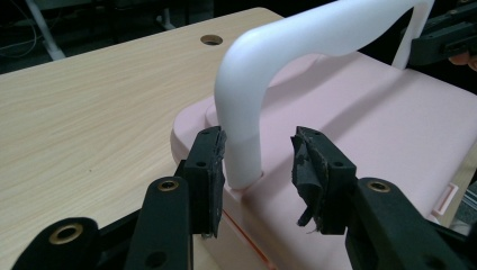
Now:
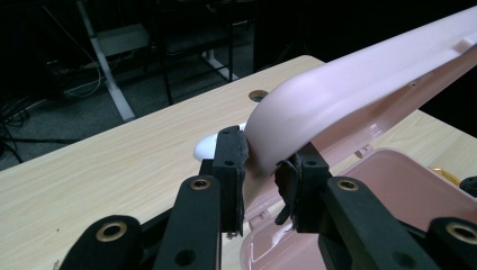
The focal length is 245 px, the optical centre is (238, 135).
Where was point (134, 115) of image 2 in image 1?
hidden
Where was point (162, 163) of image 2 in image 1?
[103, 97]
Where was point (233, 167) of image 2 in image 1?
on the gripper
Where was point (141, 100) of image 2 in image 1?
hidden
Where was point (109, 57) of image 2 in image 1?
[46, 13]
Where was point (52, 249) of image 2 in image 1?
out of view
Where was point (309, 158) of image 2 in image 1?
on the gripper
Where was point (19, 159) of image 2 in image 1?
out of view
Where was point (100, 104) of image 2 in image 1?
hidden
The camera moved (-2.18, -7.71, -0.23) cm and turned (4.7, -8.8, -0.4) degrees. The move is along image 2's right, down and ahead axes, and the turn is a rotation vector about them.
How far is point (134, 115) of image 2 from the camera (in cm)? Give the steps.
In image 1: hidden, so can't triangulate
Depth ≈ 152.5 cm
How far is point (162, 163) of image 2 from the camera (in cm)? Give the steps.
In image 1: (103, 97)
Lens distortion: small
Corrected for the turn = (103, 97) rotated by (-4.7, 8.8, 0.4) degrees = (150, 119)
Disparity in y = 119 - 163 = -44 px
Pixels from centre = 119 - 135 = -16 px
Depth = (focal length * move down - pixels from centre * move ahead) / disparity = (245 * (-7.71) - (-16) * (-0.23)) / (-44) = (-1888.95 - 3.68) / (-44) = -1892.63 / (-44) = 43.0 cm
